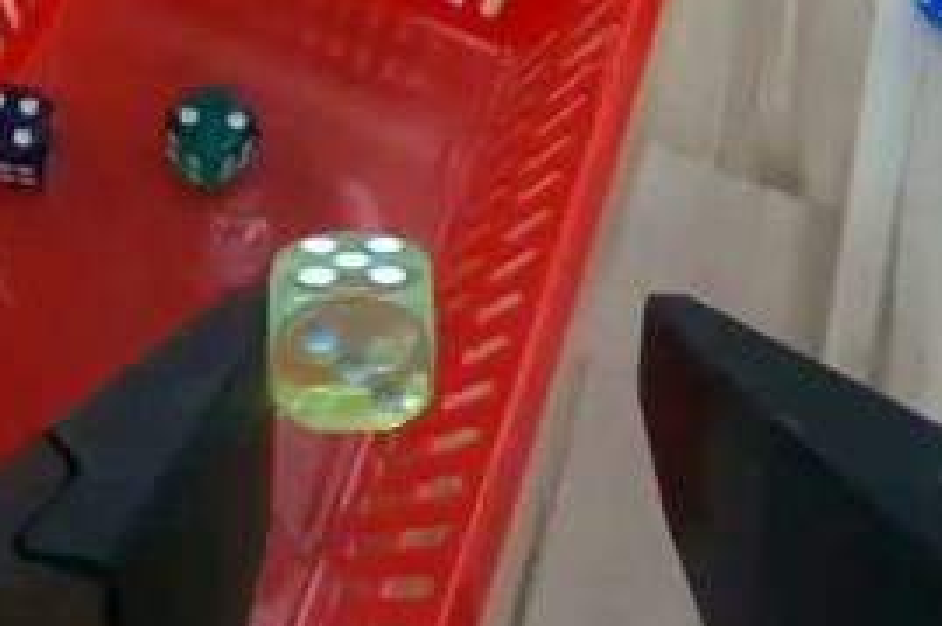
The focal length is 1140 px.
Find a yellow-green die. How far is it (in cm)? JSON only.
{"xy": [351, 326], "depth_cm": 9.9}
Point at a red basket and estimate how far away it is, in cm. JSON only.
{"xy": [106, 82], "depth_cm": 21.7}
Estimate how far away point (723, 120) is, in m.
0.237
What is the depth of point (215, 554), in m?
0.081
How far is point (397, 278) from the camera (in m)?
0.100
